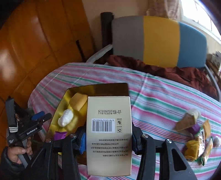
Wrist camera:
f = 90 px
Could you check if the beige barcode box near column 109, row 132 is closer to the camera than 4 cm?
no
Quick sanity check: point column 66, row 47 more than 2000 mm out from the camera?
no
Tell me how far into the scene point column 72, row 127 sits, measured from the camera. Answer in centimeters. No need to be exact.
29 cm
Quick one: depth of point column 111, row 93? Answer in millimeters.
354 mm
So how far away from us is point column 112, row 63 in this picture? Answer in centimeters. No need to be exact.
53 cm
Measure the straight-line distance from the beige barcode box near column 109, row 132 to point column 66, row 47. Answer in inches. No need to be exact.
45 in
